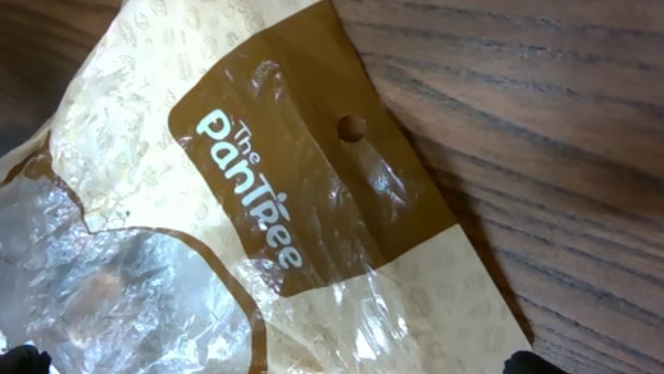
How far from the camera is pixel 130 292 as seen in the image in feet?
0.535

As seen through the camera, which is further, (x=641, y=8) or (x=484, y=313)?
(x=484, y=313)

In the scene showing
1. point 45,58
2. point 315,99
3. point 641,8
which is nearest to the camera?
point 641,8

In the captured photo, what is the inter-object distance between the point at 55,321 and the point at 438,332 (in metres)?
0.136

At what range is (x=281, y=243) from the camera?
0.142m

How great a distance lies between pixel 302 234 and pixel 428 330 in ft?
0.144

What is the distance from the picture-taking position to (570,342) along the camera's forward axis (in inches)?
5.25

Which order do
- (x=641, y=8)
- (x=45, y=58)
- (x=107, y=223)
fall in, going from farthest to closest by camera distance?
(x=45, y=58) > (x=107, y=223) > (x=641, y=8)

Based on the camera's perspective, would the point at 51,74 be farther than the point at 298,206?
Yes

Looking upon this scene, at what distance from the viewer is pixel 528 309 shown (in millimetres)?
135

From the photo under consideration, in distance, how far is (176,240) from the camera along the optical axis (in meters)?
0.155

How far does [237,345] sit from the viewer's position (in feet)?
0.505

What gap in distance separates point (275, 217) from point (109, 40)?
7.5 centimetres

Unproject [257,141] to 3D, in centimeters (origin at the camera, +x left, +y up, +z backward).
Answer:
(2.1, 1.3, -13.7)

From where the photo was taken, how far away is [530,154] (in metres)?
0.125

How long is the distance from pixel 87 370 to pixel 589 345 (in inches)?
6.42

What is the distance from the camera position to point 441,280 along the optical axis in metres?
0.138

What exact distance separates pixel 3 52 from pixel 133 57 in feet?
0.332

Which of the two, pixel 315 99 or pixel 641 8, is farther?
pixel 315 99

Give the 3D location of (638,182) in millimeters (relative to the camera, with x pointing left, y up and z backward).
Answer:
(-68, 1, -117)

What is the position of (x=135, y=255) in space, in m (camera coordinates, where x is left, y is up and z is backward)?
(0.066, -0.023, -0.160)

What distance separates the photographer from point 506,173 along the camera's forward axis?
128 millimetres

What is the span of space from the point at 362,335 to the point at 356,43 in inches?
3.20
